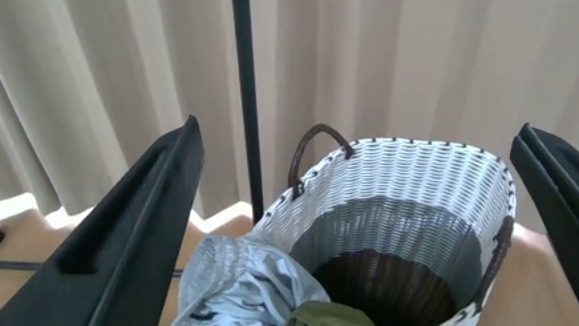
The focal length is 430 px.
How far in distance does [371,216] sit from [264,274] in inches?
16.58

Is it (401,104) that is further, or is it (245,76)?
(401,104)

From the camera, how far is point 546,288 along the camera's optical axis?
3.291 ft

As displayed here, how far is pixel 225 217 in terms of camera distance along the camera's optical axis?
1.166 m

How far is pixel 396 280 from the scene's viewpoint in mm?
909

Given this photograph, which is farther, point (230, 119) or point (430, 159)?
point (230, 119)

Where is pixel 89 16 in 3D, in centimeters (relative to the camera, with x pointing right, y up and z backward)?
(-36.4, 26.9, -82.4)

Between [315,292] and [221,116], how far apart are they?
0.509 meters

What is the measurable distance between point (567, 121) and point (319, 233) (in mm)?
632

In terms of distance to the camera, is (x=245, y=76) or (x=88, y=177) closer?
(x=245, y=76)

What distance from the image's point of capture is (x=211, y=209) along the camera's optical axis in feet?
3.833

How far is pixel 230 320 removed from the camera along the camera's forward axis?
0.493 metres

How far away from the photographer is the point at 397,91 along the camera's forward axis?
0.927m

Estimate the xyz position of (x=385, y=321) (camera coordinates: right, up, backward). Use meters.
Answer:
(0.203, -0.329, -0.884)

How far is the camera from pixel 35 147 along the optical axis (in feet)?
3.447

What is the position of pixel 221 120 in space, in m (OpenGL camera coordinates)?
(-0.148, 0.094, -0.979)

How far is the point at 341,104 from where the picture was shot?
94.5cm

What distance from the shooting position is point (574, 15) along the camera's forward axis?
0.811 metres

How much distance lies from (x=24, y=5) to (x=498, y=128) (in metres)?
1.024

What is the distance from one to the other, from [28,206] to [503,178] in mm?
1144

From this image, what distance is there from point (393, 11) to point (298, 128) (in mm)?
330
